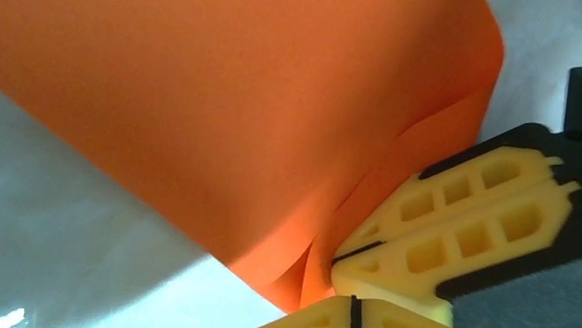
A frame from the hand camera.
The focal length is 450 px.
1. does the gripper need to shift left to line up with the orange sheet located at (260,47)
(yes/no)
yes
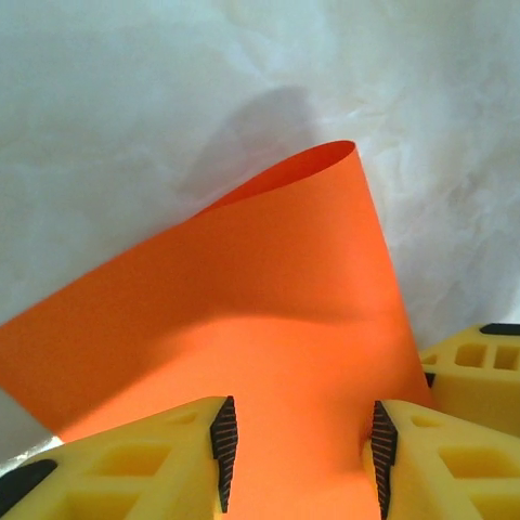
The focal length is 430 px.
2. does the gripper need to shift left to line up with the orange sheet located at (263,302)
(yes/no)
yes
